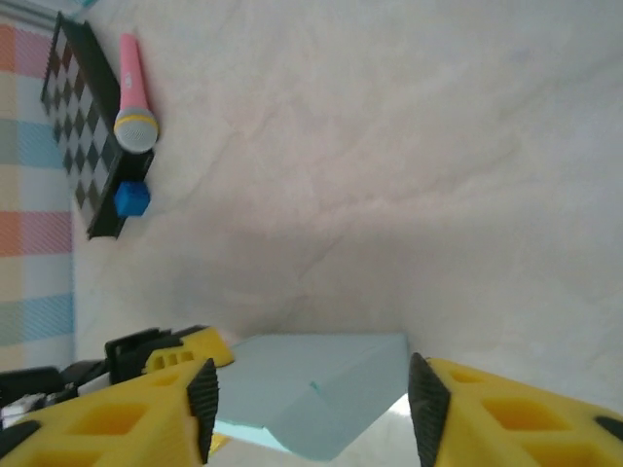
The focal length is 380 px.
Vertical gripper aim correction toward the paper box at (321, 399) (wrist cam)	down
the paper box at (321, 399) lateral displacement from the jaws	right: 0.6 centimeters
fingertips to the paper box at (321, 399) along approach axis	7.4 centimeters
